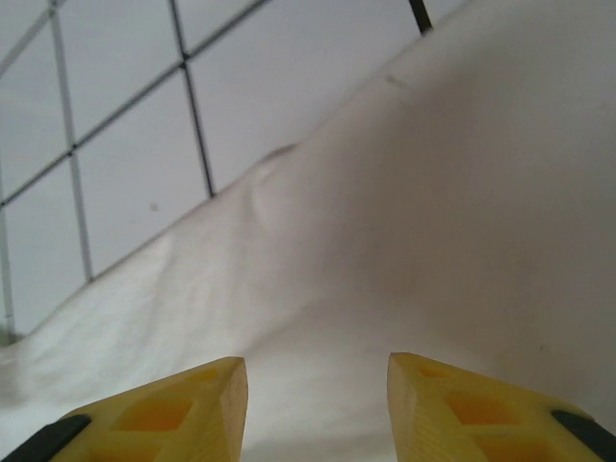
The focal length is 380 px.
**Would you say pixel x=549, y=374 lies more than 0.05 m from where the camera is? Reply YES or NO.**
YES.

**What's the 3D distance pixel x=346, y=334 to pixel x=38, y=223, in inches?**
8.7 in.

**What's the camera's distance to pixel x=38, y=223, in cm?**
24.0 cm.

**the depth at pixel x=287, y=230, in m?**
0.141 m.

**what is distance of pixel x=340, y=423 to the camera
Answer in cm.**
12.6 cm.

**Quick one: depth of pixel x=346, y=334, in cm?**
12.7 cm.

